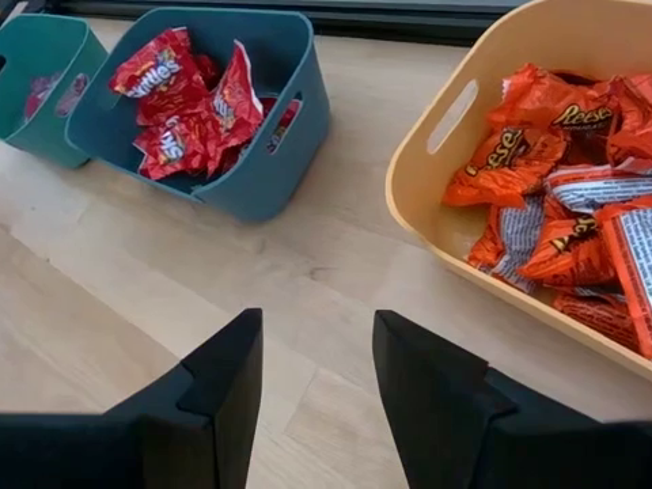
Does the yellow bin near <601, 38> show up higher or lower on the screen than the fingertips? Higher
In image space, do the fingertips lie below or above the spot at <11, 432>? Above
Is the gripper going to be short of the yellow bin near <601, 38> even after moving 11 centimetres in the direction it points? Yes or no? Yes
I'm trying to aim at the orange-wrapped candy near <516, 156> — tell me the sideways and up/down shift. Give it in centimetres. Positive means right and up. [11.9, 1.8]
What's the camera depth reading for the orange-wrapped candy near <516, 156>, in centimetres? 23.9
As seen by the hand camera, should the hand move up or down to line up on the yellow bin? up
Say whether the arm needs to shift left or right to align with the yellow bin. right
